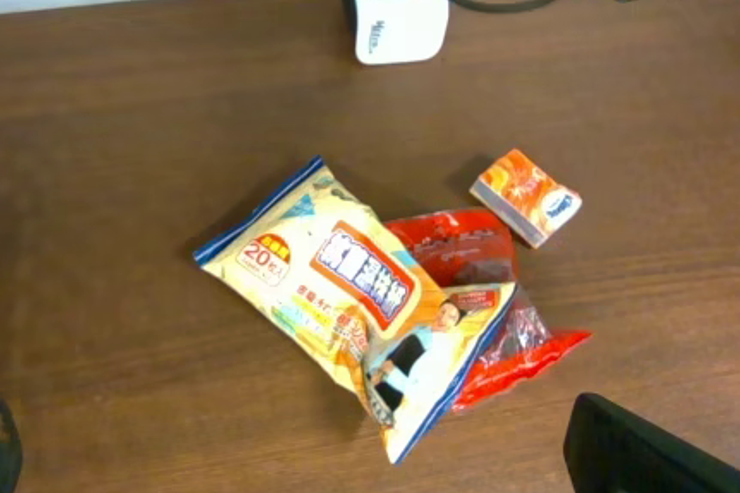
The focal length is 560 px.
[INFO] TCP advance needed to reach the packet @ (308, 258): 29 cm.
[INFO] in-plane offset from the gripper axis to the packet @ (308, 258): Right: 1 cm, down: 12 cm.
